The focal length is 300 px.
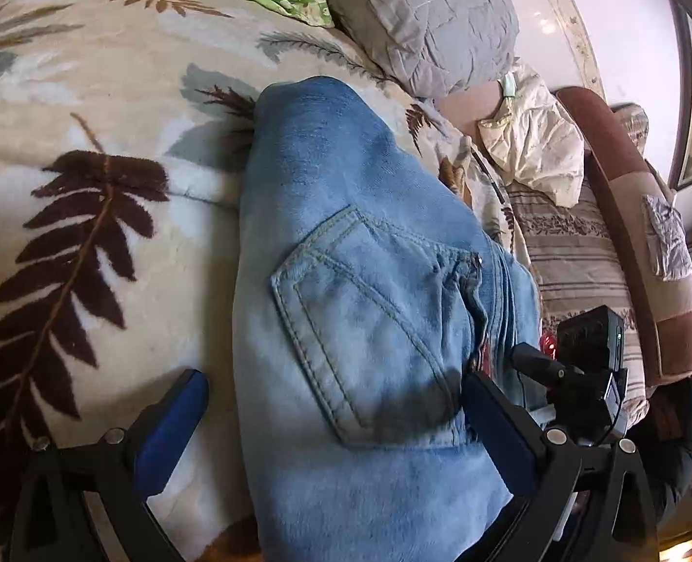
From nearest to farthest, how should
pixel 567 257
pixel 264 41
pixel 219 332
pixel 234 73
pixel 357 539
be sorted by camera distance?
pixel 357 539 < pixel 219 332 < pixel 234 73 < pixel 264 41 < pixel 567 257

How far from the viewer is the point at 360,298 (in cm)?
10.5

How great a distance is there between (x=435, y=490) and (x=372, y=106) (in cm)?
34.8

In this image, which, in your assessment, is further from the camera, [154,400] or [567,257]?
[567,257]

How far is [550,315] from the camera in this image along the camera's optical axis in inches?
21.07

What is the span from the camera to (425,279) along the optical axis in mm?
130

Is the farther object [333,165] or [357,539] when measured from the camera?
[333,165]

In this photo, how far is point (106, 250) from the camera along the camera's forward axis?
87 mm

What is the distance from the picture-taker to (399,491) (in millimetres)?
82

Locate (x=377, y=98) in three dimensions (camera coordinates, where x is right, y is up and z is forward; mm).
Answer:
(40, 223, 316)

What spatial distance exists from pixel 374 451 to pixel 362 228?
0.084 metres

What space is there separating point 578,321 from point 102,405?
0.364 metres

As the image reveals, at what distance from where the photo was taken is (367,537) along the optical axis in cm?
7.1

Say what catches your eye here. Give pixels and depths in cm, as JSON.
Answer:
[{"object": "folded blue denim pants", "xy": [364, 342], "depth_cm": 10.0}]

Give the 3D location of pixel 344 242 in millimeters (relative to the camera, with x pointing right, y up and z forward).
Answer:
(-1, 14, 112)

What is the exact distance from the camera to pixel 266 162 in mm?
118

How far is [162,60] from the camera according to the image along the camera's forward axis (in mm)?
121
